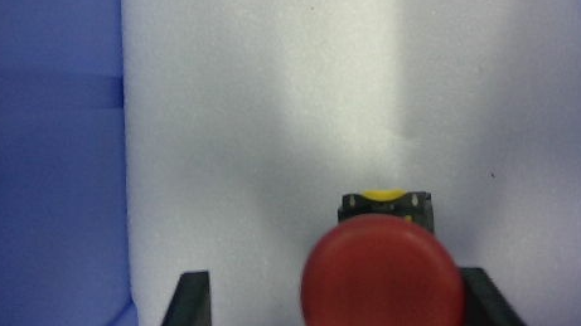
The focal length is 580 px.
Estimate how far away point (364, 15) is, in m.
0.212
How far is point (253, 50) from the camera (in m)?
0.213
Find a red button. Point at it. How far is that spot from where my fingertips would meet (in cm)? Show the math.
Where the fingertips would meet: at (331, 300), depth ≈ 16.0 cm
Red button: at (381, 283), depth ≈ 14.5 cm
Ahead = object depth - fingertip depth = 14.5 - 16.0 = -1.5 cm
Right of the fingertips ≈ 1.1 cm
Down from the fingertips ≈ -1.0 cm
Straight-line distance = √(ahead² + right² + down²) = √((-1.5)² + 1.1² + (-1.0)²) = 2.1 cm
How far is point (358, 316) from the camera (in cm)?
14.5
